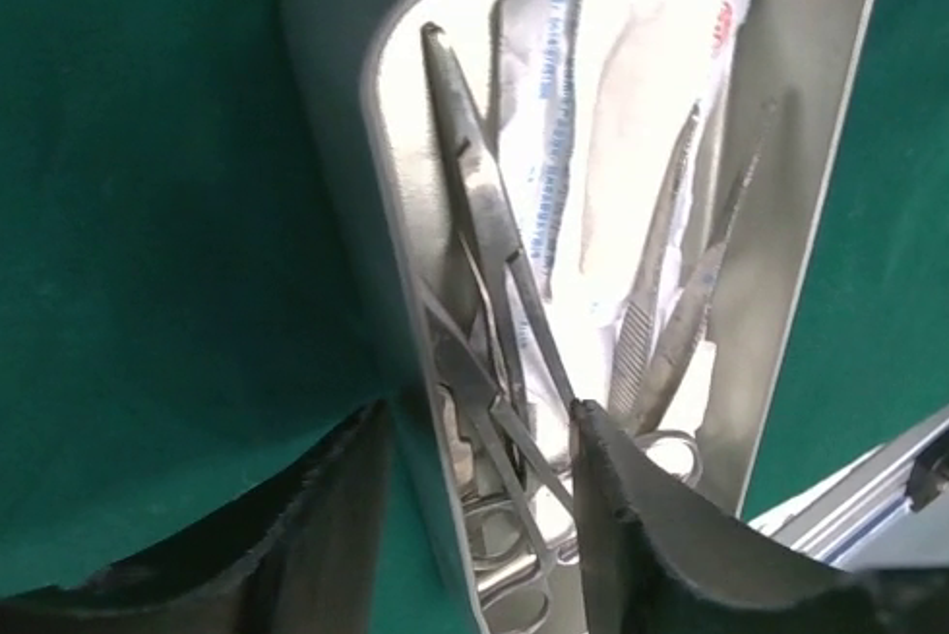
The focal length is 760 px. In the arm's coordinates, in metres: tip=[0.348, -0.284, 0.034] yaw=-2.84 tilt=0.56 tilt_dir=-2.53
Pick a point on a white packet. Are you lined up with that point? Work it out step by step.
White packet: pixel (618, 82)
Spot straight below the gripper: (467, 386)
Gap right in the image: about 0.031 m
Gap up in the image: about 0.059 m
Image right, in the arm's axes = (cos(yaw), sin(yaw)) = (cos(-2.84), sin(-2.84)) = (-0.955, -0.297)
Image up, in the arm's axes = (-sin(yaw), cos(yaw)) = (0.297, -0.955)
Move = gap right * image right + gap up * image up = 0.031 * (-0.955, -0.297) + 0.059 * (0.297, -0.955) = (-0.012, -0.066) m
Goal = tip + move = (0.348, -0.284) + (-0.012, -0.066) = (0.336, -0.350) m
Distance to move = sqrt((-0.012)^2 + (-0.066)^2) = 0.067 m
Lined up (within 0.02 m)? 0.067 >= 0.02, so no
